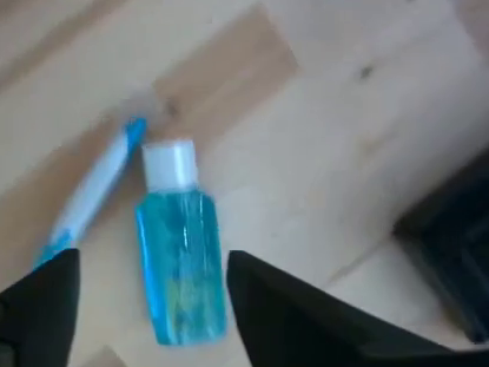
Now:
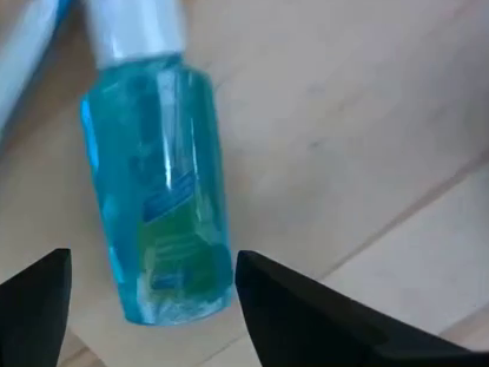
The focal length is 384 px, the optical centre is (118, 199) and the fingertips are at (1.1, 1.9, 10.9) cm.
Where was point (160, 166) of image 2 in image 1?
[183, 248]
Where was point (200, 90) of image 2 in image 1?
[207, 204]
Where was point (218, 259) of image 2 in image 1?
[221, 302]
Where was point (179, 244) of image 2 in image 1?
[194, 295]
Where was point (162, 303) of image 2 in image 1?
[182, 331]
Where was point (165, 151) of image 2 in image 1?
[186, 240]
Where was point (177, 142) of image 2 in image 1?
[193, 235]
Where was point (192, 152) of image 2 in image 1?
[202, 241]
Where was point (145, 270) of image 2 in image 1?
[172, 309]
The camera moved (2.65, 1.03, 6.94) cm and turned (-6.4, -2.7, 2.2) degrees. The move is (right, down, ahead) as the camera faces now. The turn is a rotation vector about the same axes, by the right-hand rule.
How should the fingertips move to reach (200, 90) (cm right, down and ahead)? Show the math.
In image 1: (207, 204)
Lens distortion: small
With the camera's turn undone = (207, 204) rotated by (6.4, 2.7, -2.2) degrees = (226, 157)
Disparity in y = 157 − 90 = 67 px
Pixels from centre = 157 − 199 = -42 px
Depth = (focal length × move down − pixels from centre × move ahead) / disparity = (384 × 1.03 − (-42) × 6.94) / 67 = (395.52 − (-291.48)) / 67 = 687 / 67 = 10.3 cm
Right of the camera = (x − centre x) × depth / focal length = (200 − 118) × 10.3 / 384 = 2.2 cm
Down from the camera = (y − centre y) × depth / focal length = (90 − 199) × 10.3 / 384 = -2.9 cm
Offset = (right, down, depth) − fingertips = (2.2, -2.9, 10.3) − (1.1, 1.9, 10.9) = (1.1, -4.8, -0.6) cm
Between the fingers? no
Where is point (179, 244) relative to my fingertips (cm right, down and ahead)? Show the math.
In image 1: (194, 295)
Lens distortion: small
With the camera's turn undone = (194, 295) rotated by (6.4, 2.7, -2.2) degrees = (214, 248)
Disparity in x = 214 − 179 = 35 px
Pixels from centre = 214 − 118 = 96 px
Depth = (focal length × move right − pixels from centre × move ahead) / disparity = (384 × 2.65 − 96 × 6.94) / 35 = (1017.6 − 666.24) / 35 = 351.36 / 35 = 10.0 cm
Right of the camera = (x − centre x) × depth / focal length = (179 − 118) × 10.0 / 384 = 1.6 cm
Down from the camera = (y − centre y) × depth / focal length = (244 − 199) × 10.0 / 384 = 1.2 cm
Offset = (right, down, depth) − fingertips = (1.6, 1.2, 10.0) − (1.1, 1.9, 10.9) = (0.5, -0.7, -0.9) cm
Between the fingers? yes
